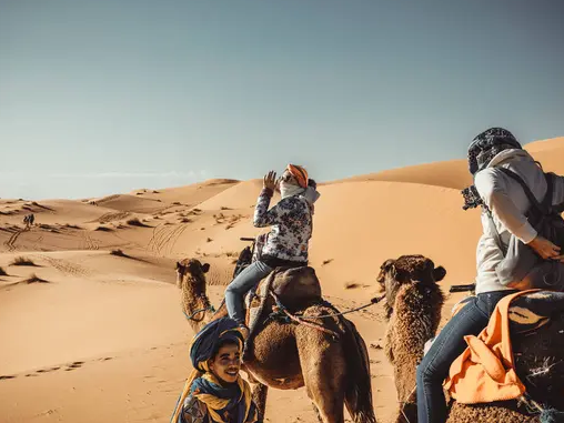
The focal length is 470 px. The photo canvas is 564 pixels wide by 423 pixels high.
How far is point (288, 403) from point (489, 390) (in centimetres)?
650

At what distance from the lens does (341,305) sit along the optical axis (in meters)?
16.6

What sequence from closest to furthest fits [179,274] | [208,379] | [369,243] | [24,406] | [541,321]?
1. [541,321]
2. [208,379]
3. [179,274]
4. [24,406]
5. [369,243]

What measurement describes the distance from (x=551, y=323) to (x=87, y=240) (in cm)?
3699

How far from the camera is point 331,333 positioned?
4561 millimetres

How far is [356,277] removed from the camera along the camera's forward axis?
847 inches

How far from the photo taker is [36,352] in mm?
12237

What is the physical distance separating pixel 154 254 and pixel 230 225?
7.02 metres

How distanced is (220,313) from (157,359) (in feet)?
20.0

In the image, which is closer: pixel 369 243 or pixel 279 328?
pixel 279 328

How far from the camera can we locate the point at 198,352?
111 inches

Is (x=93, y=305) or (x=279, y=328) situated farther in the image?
(x=93, y=305)

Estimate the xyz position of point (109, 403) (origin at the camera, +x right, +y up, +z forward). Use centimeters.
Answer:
(-295, -329, 798)

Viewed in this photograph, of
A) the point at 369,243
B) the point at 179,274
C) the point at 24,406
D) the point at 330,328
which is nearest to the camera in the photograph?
the point at 330,328

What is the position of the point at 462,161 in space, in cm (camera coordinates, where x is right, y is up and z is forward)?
(2558, 708, 6704)

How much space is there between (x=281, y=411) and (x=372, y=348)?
169 inches

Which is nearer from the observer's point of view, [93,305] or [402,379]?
[402,379]

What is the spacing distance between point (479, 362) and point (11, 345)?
44.6ft

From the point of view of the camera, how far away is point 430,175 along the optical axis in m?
56.8

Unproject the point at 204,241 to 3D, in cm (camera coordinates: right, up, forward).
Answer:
(-586, -228, 3558)

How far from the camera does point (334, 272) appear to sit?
22.5m

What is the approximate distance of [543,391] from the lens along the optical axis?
2274mm

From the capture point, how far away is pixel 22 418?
24.1ft
